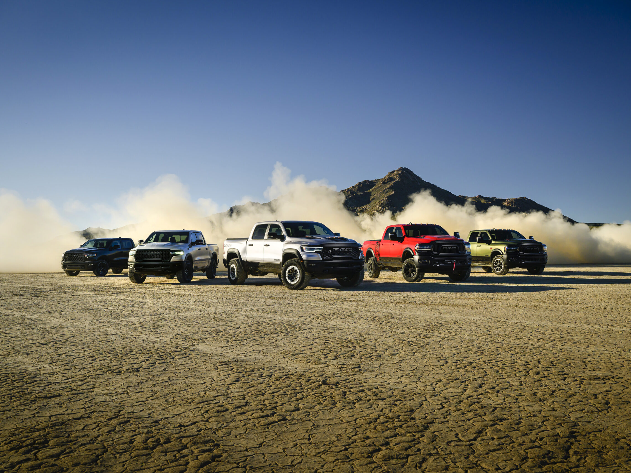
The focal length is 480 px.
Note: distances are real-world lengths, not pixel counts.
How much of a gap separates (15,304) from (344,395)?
1104 cm

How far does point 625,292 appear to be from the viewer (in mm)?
13861

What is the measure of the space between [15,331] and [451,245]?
1456 centimetres

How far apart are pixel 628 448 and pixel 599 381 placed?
1725mm

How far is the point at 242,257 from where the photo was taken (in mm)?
17825

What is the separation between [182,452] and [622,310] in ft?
32.6

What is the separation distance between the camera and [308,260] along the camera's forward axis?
1526 cm

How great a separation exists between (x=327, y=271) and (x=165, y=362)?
990cm

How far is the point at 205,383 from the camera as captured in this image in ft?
15.7

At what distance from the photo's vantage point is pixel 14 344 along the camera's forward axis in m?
6.87

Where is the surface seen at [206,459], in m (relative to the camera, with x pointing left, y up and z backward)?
(0.71, -1.45, -3.11)

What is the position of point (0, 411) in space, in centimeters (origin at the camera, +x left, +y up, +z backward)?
(265, -147, -400)

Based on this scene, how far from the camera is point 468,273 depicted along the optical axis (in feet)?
61.5

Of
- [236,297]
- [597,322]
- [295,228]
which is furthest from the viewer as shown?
[295,228]

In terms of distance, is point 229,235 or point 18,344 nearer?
point 18,344

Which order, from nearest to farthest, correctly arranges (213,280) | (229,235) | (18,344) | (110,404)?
(110,404)
(18,344)
(213,280)
(229,235)

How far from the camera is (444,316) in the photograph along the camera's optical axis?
937 cm

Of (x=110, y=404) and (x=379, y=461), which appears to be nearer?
(x=379, y=461)

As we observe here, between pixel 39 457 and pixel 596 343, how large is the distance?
675 cm

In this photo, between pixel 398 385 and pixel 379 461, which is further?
pixel 398 385

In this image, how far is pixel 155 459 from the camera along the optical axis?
312cm

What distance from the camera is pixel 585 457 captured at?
123 inches

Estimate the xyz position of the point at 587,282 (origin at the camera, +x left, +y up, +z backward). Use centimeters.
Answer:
(-1018, -173, -1799)
